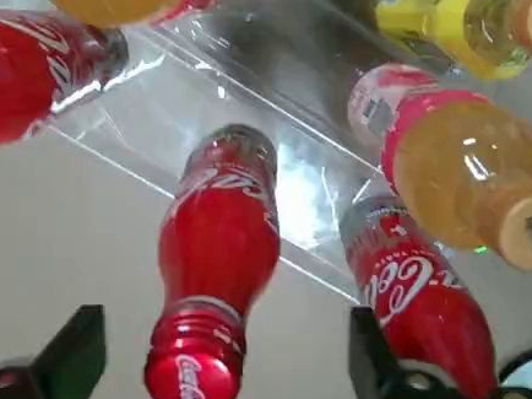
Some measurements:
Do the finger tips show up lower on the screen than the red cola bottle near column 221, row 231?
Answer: Yes.
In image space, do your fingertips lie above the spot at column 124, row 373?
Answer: Yes.
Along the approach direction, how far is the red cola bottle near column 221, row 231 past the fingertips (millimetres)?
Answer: 23 mm from the fingertips.
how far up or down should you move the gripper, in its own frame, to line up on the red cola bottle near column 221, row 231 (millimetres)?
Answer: Should be 23 mm up.
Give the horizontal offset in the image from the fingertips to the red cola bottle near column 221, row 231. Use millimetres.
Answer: Looks like 4 mm to the left.
